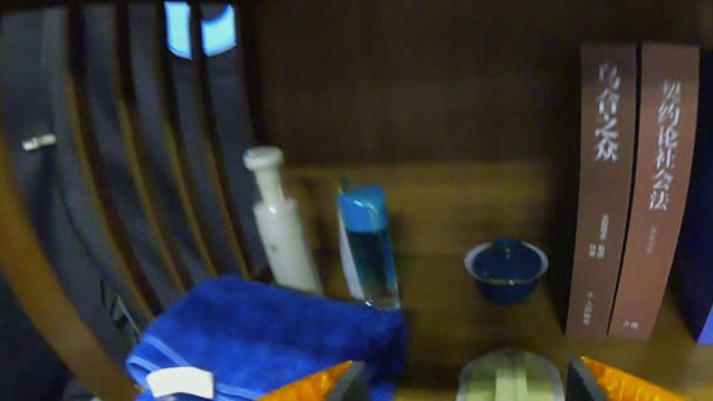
[request] Please tell me the depth of the surface at x=197, y=365 as seen from the camera. Give it in cm. A rough figure will do. Answer in a sentence.
[reply] Along the camera's viewing axis, the surface at x=197, y=365 is 25 cm out.
[request] what depth is the surface at x=400, y=383 at
Give it in cm. A rough figure will do. Answer in a sentence.
[reply] As far as I can tell, the surface at x=400, y=383 is 29 cm from the camera.
[request] Find the distance between the surface at x=538, y=382 and the camera. Give it in cm. A rough figure will do. Answer in a sentence.
[reply] Measured from the camera, the surface at x=538, y=382 is 22 cm away.
[request] I need to know which is nearer the camera, the surface at x=302, y=151 or the surface at x=495, y=283. Answer in a sentence.
[reply] Looking at the surface at x=302, y=151 and the surface at x=495, y=283, what sits nearer the lens is the surface at x=495, y=283.
[request] What is the Euclidean distance between the surface at x=240, y=216 and the surface at x=121, y=226? Give it in cm. A rough figure will do. Answer in a sentence.
[reply] Measured point to point, the surface at x=240, y=216 and the surface at x=121, y=226 are 16 cm apart.
